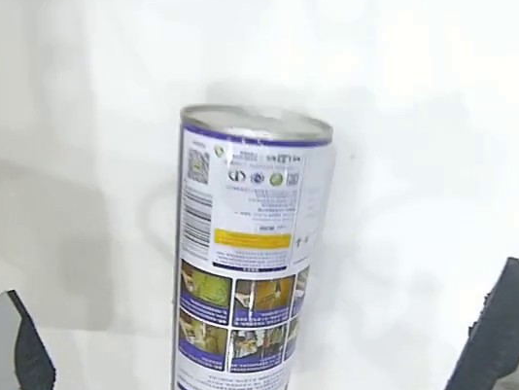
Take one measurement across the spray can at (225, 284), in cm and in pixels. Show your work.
Physical span ≈ 6.1 cm
Endpoints: (177, 283), (309, 287)
Span in the image = √((309 - 177)² + (287 - 283)²) = 132 px
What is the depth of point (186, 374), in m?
0.23
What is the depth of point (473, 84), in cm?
21.6
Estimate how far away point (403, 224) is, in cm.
24.7
